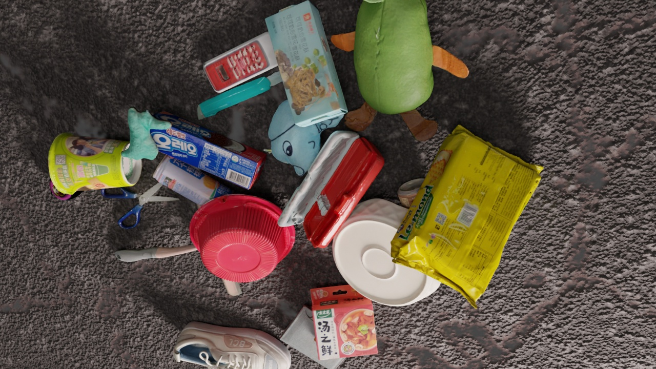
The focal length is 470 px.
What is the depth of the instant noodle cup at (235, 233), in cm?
83.8
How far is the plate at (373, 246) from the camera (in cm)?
80.2
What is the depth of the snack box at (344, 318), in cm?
88.1
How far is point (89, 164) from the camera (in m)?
0.788
